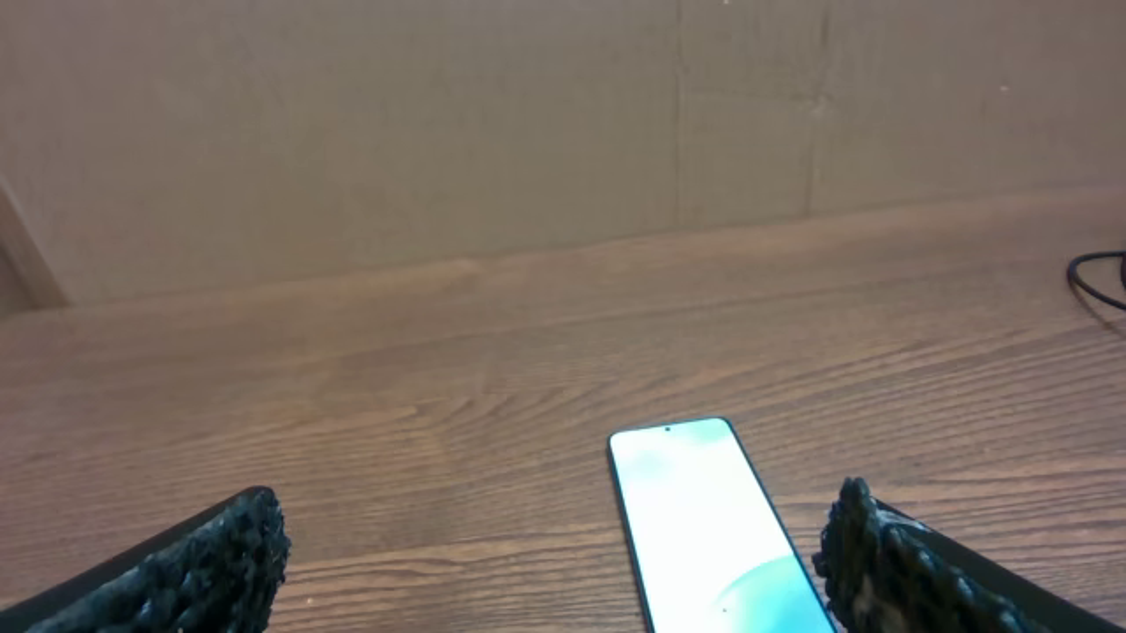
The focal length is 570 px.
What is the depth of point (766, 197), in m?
0.622
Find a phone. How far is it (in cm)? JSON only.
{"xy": [725, 582], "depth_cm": 25.5}
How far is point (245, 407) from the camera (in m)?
0.424
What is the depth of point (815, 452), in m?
0.329
